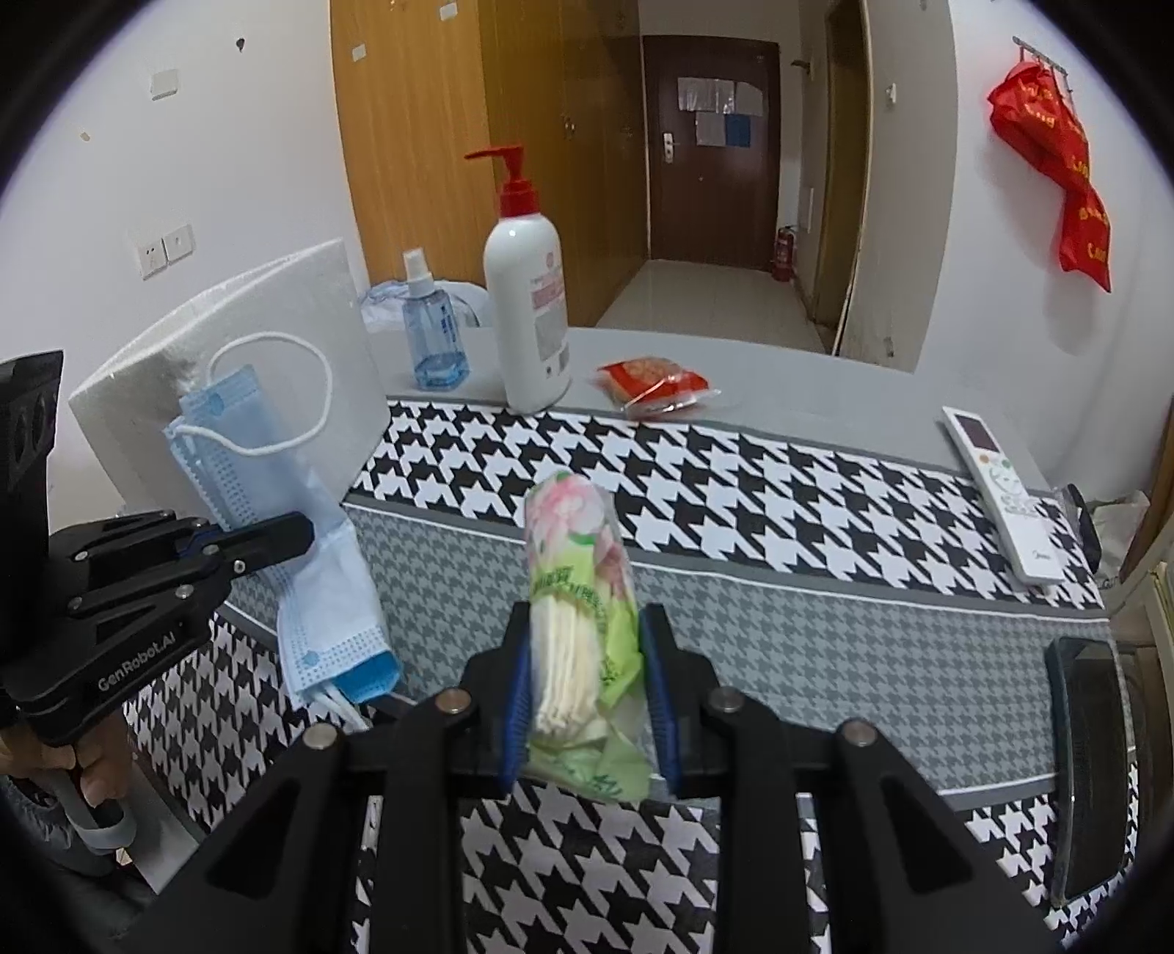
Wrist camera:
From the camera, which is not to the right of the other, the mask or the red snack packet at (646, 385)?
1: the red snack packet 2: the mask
2

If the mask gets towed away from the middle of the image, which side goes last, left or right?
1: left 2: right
2

